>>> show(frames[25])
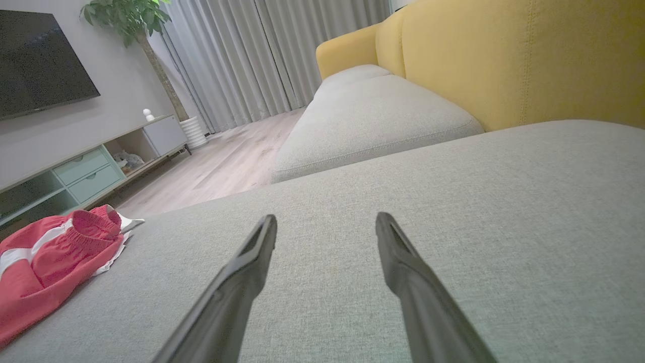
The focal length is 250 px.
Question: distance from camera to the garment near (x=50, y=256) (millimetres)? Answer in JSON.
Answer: {"estimate_mm": 339}

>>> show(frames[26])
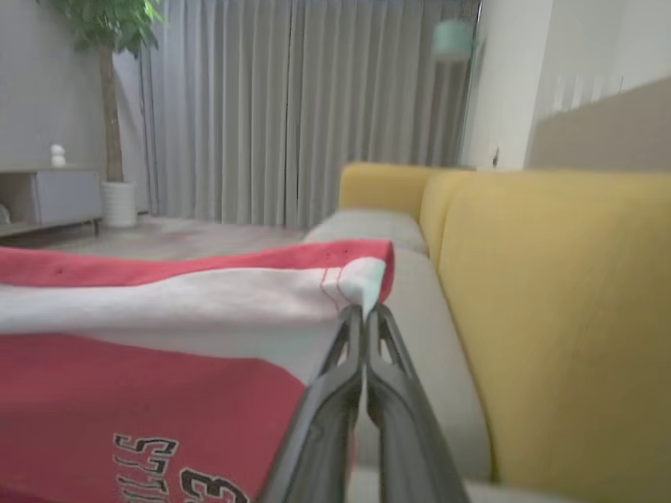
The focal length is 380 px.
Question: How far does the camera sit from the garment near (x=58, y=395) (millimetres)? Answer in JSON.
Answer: {"estimate_mm": 155}

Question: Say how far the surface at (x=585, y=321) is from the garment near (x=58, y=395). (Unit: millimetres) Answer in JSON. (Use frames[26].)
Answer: {"estimate_mm": 455}

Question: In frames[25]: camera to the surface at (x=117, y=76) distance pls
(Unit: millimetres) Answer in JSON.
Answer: {"estimate_mm": 2534}

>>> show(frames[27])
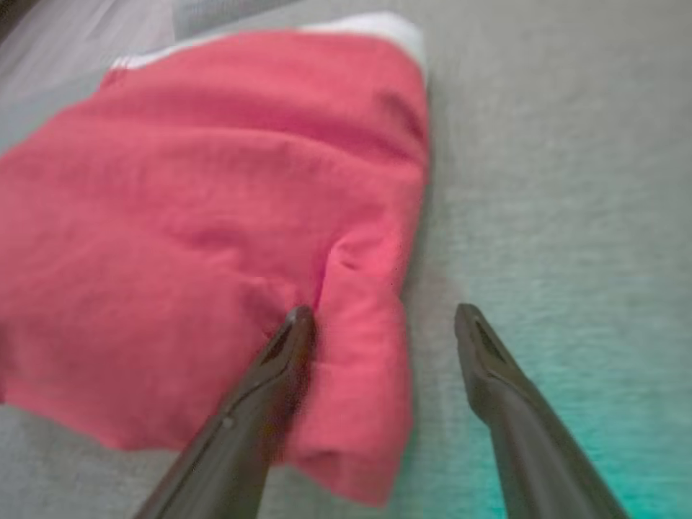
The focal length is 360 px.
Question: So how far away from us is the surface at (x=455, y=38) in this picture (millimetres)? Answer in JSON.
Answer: {"estimate_mm": 177}

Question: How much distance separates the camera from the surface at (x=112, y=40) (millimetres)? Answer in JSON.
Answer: {"estimate_mm": 1470}

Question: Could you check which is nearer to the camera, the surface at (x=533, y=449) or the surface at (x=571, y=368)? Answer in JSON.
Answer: {"estimate": "surface at (x=533, y=449)"}

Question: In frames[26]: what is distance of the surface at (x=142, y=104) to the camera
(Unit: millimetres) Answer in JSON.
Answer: {"estimate_mm": 3695}

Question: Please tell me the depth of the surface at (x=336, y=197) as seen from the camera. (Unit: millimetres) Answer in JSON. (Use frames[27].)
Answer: {"estimate_mm": 113}

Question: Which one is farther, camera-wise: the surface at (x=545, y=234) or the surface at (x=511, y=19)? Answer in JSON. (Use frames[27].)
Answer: {"estimate": "surface at (x=511, y=19)"}

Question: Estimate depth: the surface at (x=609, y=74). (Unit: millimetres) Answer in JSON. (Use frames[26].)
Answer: {"estimate_mm": 1443}

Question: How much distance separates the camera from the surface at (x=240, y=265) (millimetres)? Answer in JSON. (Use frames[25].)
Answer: {"estimate_mm": 78}

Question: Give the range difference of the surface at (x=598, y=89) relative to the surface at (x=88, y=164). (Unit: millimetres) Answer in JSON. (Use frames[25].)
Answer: {"estimate_mm": -1378}

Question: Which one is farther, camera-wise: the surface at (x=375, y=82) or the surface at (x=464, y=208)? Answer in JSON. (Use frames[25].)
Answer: {"estimate": "surface at (x=375, y=82)"}

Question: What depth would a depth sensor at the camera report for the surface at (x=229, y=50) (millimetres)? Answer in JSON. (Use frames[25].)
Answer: {"estimate_mm": 3269}

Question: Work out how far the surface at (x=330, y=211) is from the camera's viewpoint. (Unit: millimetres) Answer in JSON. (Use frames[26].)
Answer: {"estimate_mm": 3637}

